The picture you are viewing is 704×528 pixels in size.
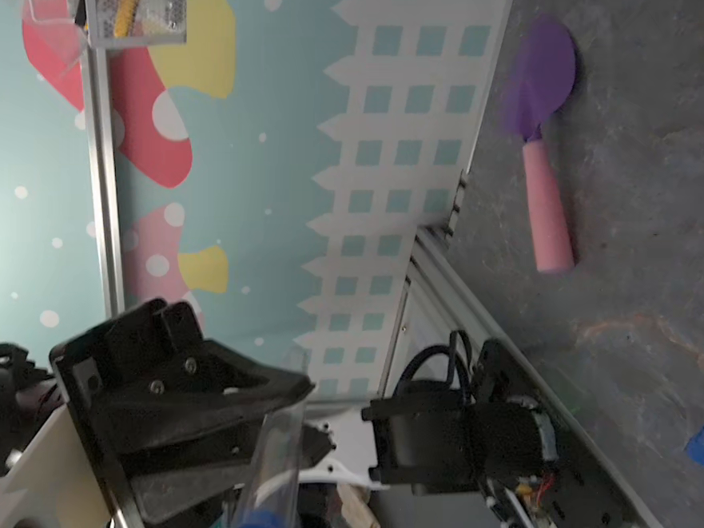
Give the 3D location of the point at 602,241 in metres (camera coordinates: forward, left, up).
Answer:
(0.478, -0.179, 0.014)

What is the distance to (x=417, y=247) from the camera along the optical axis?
0.78 m

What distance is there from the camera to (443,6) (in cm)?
65.7

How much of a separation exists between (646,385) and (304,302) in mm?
440

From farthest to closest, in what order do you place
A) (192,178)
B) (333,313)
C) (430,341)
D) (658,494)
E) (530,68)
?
(333,313), (430,341), (192,178), (530,68), (658,494)

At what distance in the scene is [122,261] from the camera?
0.66 metres

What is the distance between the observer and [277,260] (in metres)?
0.74

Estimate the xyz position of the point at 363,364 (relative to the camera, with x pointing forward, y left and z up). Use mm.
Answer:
(871, -11, -147)

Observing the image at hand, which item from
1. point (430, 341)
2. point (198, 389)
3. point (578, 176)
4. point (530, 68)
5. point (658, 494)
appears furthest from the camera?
point (430, 341)

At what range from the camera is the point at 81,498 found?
0.20 m

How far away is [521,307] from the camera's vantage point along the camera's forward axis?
1.877 ft

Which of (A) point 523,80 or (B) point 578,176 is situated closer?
(B) point 578,176

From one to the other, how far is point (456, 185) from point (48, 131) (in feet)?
1.71

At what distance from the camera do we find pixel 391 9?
0.64m

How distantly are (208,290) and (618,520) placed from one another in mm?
501

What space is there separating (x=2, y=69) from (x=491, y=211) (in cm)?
55.1

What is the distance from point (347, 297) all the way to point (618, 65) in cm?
42.8

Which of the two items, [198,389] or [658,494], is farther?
[658,494]

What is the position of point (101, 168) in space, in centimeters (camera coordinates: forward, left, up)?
(59.4, 29.6, 10.9)

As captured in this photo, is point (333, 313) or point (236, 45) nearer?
point (236, 45)

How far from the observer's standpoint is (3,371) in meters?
0.24

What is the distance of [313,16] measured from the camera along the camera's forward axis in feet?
2.02

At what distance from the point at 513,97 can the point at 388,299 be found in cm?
34.9
